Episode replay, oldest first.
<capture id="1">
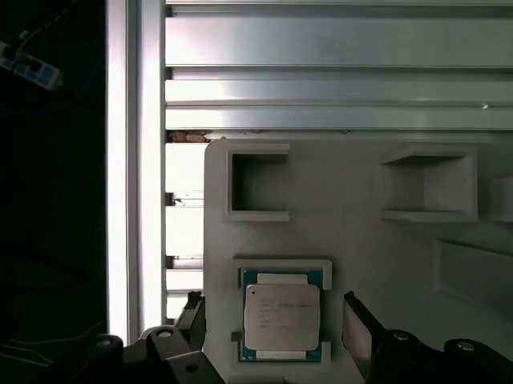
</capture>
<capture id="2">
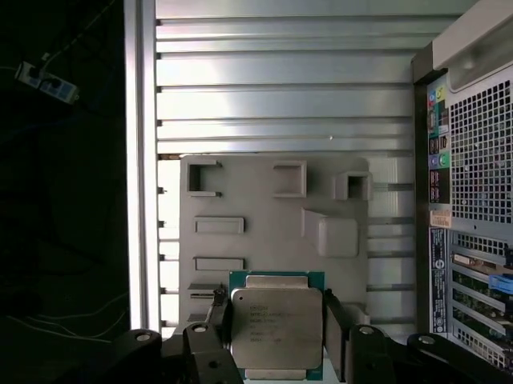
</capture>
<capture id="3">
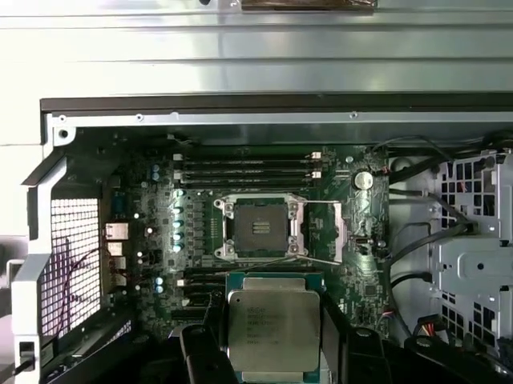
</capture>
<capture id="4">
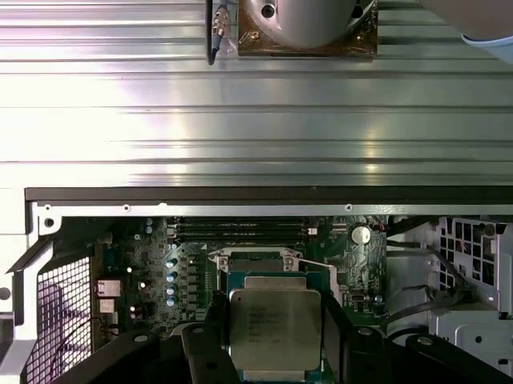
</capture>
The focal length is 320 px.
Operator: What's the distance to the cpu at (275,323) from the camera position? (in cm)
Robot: ~14.9 cm
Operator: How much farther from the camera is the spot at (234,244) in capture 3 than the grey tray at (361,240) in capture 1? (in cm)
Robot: 15.6 cm
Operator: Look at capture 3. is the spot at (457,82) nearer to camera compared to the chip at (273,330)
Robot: no
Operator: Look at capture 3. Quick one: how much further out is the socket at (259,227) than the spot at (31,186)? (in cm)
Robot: ~13.3 cm
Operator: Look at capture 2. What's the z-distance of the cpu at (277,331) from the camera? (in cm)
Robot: ~14.3 cm
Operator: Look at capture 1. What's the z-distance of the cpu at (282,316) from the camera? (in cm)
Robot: ~18.0 cm
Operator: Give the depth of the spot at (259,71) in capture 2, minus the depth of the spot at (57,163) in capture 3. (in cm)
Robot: 15.4 cm
